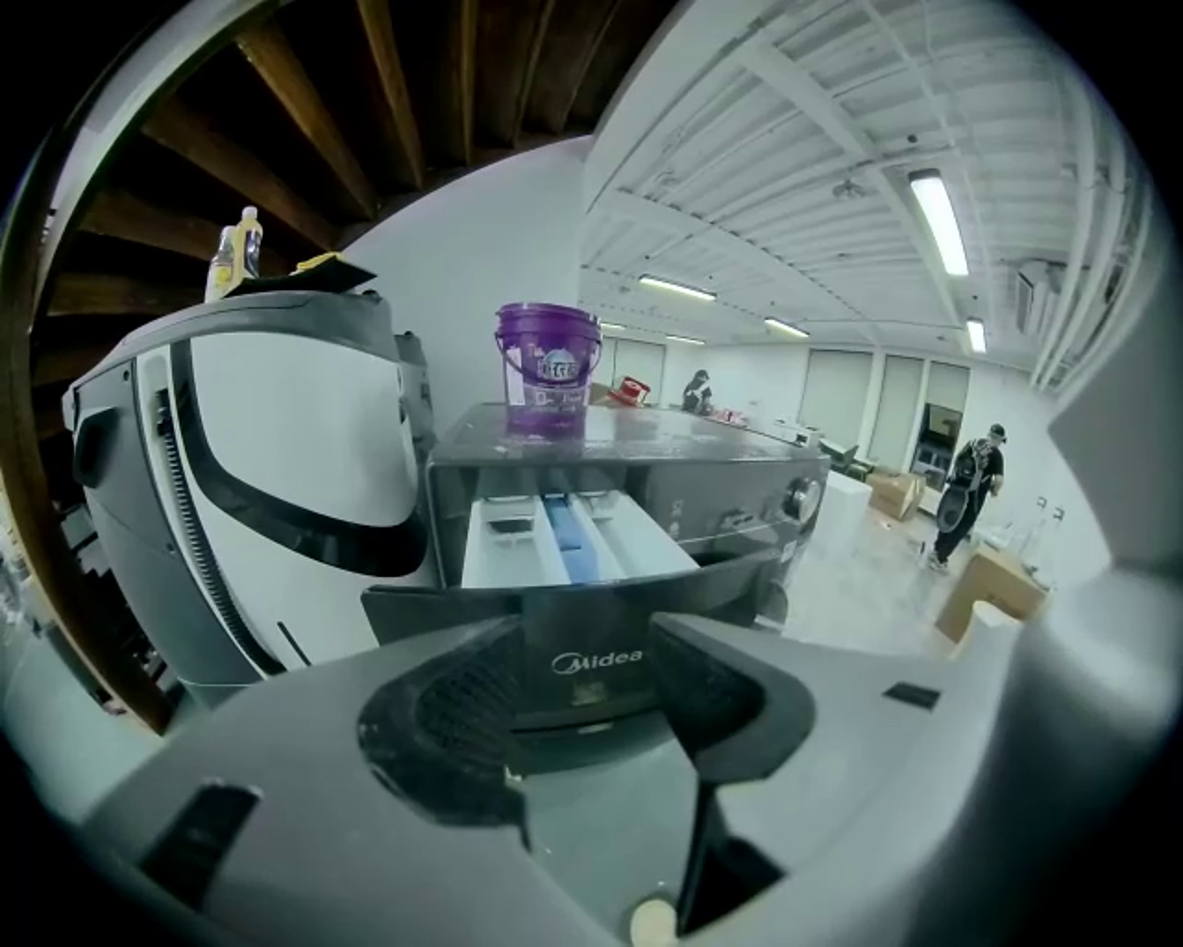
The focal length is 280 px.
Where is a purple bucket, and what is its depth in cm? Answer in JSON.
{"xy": [548, 343], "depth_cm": 37.5}
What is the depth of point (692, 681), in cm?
8.2
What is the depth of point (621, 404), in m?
0.897
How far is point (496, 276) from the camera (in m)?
1.343
